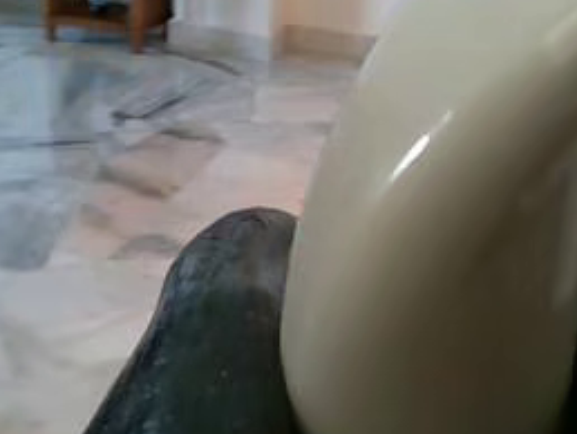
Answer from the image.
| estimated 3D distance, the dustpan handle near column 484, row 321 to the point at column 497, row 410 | 0.8 cm |
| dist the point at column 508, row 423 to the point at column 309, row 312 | 1.6 cm |
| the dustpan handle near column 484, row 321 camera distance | 5.7 cm |
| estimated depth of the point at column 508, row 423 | 6.2 cm |
